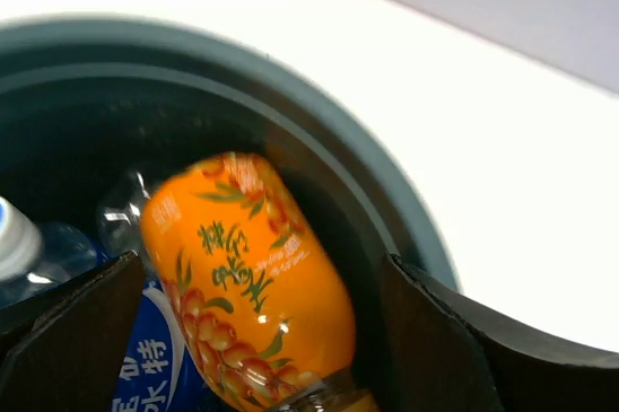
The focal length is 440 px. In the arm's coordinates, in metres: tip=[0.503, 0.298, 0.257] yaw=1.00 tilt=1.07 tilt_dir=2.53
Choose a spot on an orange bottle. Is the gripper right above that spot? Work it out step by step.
Orange bottle: at (254, 288)
Going straight down, the gripper lands at: (260, 262)
Gap right in the picture ≈ -0.002 m
Gap up in the picture ≈ -0.008 m
Picture right, in the arm's axes = (cos(yaw), sin(yaw)) = (cos(1.00), sin(1.00)) = (0.540, 0.841)
Picture up, in the arm's axes = (-sin(yaw), cos(yaw)) = (-0.841, 0.540)
Move = gap right × picture right + gap up × picture up = -0.002 × (0.540, 0.841) + (-0.008) × (-0.841, 0.540) = (0.006, -0.006) m
Target = tip + move = (0.503, 0.298) + (0.006, -0.006) = (0.509, 0.292) m
Distance to move = √(0.006² + (-0.006)²) = 0.008 m
Lined up (within 0.02 m)? 0.008 < 0.02, so yes
